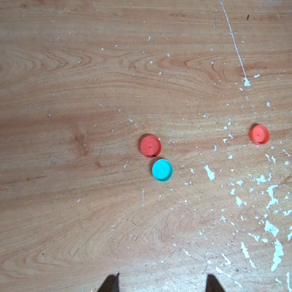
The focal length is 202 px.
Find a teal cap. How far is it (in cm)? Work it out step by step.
Location: (162, 169)
Edge pixels: (152, 165), (172, 175)
Apparent size = √((172 - 152)² + (175 - 165)²) = 22 px
True size ≈ 2.8 cm
Distance = focal length · true size / apparent size = 202 · 2.8 / 22 = 25.7 cm
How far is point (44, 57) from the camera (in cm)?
24.6
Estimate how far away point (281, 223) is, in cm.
27.9
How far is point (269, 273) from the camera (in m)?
0.267
